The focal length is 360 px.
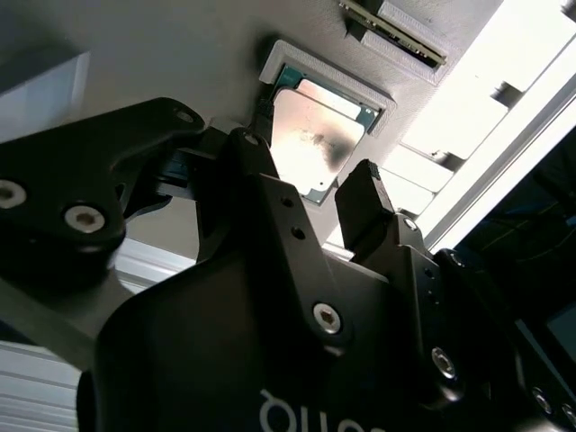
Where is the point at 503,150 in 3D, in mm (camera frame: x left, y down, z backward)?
(-114, -34, -186)

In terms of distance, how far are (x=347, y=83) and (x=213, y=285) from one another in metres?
0.107

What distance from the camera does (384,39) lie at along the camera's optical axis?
0.125 meters

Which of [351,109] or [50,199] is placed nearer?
[50,199]

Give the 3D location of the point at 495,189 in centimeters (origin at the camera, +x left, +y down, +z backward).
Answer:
(-11.7, -1.4, -19.8)

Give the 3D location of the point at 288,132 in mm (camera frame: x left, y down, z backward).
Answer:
(-1, -35, -154)

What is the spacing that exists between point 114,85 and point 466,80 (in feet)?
0.524

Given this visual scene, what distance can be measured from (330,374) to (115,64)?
149 mm

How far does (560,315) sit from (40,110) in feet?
4.389

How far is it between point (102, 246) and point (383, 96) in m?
0.125

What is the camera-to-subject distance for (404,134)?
0.172m

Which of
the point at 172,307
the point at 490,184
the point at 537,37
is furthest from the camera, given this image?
the point at 490,184

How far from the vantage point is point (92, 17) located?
0.140 meters

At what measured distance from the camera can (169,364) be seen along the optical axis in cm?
5.6

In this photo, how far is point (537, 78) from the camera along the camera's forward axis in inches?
6.49

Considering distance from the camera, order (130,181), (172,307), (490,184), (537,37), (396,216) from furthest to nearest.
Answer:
1. (490,184)
2. (537,37)
3. (396,216)
4. (130,181)
5. (172,307)

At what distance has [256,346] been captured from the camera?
0.214 ft

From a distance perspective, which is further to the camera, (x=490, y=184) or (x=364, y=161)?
(x=490, y=184)

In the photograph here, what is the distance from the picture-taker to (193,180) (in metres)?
0.112

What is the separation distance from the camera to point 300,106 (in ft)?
0.483

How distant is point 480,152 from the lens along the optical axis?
0.187 metres

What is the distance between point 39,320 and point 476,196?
0.687ft

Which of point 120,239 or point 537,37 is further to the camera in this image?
point 537,37
